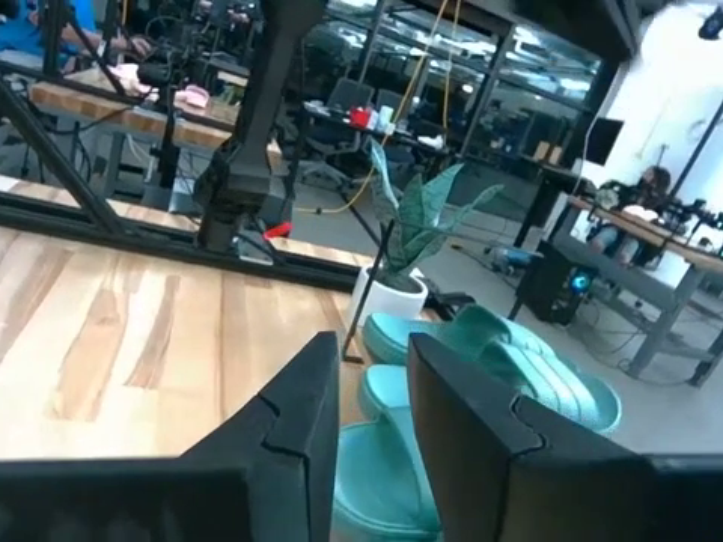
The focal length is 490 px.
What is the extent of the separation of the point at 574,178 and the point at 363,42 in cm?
236.3

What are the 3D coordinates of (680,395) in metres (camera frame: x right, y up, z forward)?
(1.897, -0.741, 3.012)

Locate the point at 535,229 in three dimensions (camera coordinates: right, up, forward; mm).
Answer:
(1627, 391, 4694)

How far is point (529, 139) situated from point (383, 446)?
17.509 feet

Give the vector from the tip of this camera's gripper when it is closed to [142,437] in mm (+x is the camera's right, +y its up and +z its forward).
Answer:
(-177, -113, 267)

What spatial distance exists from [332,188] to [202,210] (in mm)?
4260

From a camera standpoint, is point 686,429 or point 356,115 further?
point 356,115

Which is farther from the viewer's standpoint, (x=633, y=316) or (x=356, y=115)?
(x=356, y=115)

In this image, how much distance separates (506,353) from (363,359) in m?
0.182

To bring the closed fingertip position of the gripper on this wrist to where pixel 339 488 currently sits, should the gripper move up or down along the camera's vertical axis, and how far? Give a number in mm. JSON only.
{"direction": "down", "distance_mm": 118}

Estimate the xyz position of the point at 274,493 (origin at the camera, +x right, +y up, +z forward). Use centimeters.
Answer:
(-0.6, -1.6, 3.6)

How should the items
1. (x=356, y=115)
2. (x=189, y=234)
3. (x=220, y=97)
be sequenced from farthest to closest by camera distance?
(x=356, y=115) → (x=220, y=97) → (x=189, y=234)

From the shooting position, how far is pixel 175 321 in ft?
1.761

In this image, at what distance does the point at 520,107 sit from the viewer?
16.785ft

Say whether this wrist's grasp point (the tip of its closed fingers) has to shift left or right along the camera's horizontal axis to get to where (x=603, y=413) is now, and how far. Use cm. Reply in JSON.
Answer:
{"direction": "right", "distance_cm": 21.5}

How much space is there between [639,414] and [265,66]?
2760 mm

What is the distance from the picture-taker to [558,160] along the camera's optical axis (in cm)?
413.2

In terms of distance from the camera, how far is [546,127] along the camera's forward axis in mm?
5159

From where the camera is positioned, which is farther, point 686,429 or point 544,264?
point 544,264

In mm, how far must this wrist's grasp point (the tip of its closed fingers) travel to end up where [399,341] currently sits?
385

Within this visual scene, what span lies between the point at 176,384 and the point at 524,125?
530.7cm

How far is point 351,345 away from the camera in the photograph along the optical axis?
2.008 feet

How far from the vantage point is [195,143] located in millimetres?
1524

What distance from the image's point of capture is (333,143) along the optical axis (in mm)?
4823

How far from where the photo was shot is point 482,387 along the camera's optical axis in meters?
0.080

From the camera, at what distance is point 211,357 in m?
0.499

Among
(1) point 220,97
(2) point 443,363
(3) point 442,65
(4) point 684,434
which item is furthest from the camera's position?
(3) point 442,65
